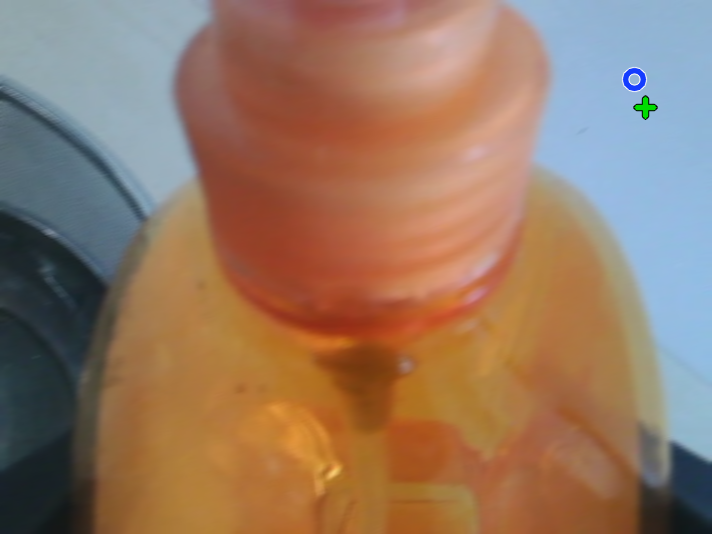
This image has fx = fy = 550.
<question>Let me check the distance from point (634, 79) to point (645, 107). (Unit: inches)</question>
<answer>0.7in</answer>
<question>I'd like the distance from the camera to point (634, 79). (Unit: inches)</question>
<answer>12.4in</answer>
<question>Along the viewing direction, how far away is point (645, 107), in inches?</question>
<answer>12.5in</answer>
